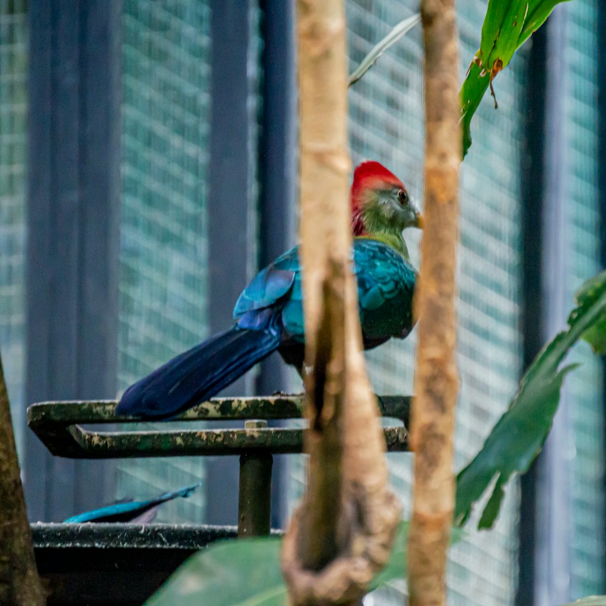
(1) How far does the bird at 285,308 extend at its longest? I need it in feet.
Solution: Estimated 1.4 ft.
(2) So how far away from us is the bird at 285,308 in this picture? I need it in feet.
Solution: It's roughly 5.3 ft from the lens.
